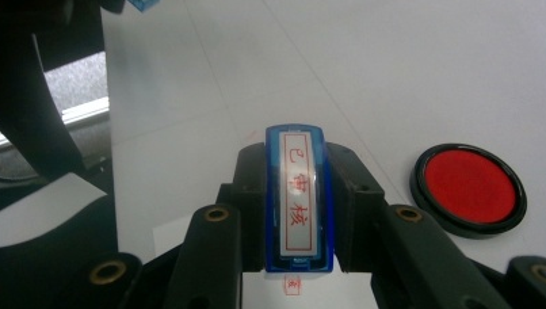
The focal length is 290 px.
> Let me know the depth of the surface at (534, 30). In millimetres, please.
About 305 mm
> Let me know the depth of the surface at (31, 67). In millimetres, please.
About 314 mm
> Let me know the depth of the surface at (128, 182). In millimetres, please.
About 232 mm
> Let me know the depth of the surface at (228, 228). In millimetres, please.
About 65 mm
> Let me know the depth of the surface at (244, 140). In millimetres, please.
About 249 mm
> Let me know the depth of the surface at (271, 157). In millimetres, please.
About 86 mm
